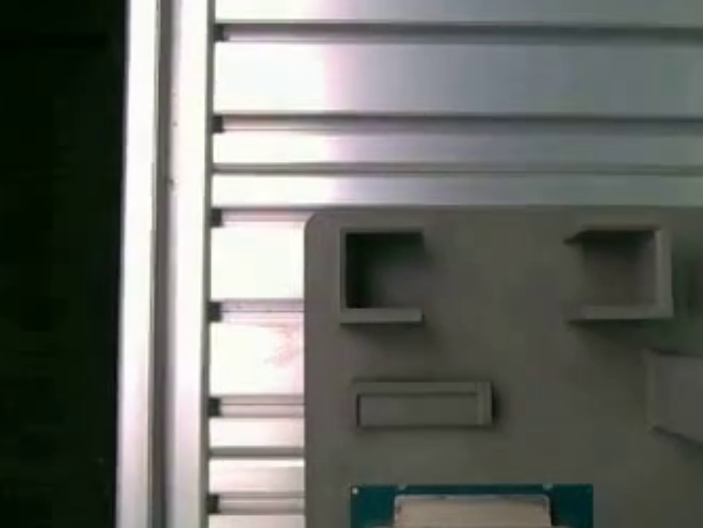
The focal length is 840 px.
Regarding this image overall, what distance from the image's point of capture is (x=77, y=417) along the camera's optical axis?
1.19m

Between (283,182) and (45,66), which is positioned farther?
(45,66)

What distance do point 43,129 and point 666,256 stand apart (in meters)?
1.09

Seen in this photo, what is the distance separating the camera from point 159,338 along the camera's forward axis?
35.8 cm

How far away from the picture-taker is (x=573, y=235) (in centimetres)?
32.2

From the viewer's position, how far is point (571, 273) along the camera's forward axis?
0.34 m

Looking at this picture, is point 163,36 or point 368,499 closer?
point 368,499

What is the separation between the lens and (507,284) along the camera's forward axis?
13.55 inches

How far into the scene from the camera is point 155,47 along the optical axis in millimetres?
363

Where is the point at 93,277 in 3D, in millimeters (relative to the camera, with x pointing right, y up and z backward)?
(-359, -20, -1207)

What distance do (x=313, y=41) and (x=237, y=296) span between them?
114 mm

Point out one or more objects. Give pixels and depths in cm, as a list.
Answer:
- grey plastic block (594, 372): 33.9 cm
- slatted table (549, 11): 35.6 cm

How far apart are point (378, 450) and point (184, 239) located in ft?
0.39

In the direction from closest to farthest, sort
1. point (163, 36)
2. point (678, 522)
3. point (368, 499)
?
point (368, 499) → point (678, 522) → point (163, 36)

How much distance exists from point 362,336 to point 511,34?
0.474 feet

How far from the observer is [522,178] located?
35.3 centimetres

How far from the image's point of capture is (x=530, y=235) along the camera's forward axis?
0.34 metres

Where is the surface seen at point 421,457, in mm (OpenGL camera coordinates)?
(29, -79, -340)
